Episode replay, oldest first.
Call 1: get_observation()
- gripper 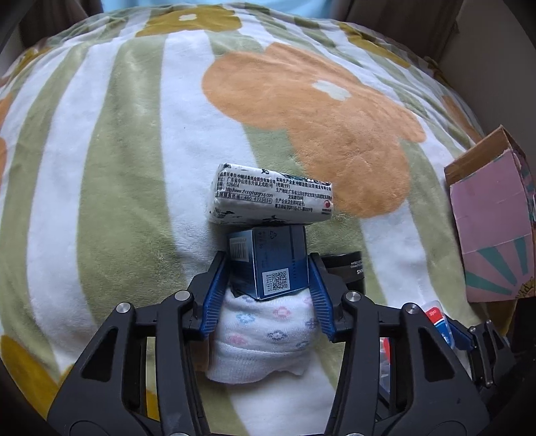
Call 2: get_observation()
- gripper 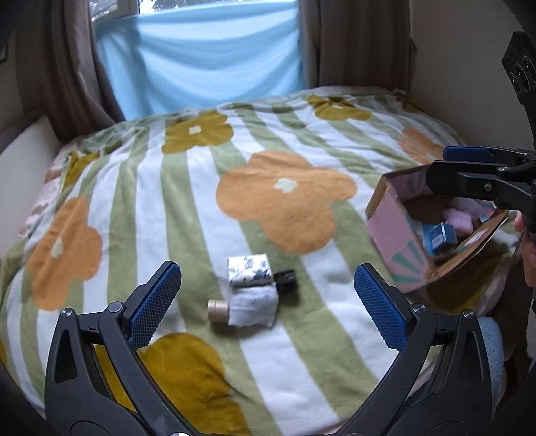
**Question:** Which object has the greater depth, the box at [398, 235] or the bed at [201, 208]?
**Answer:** the bed

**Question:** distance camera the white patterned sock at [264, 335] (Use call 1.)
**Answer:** 0.088 m

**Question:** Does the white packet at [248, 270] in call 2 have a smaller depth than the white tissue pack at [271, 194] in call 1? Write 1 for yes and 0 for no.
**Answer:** 0

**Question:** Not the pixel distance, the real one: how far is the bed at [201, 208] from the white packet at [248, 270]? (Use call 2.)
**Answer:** 0.174 m

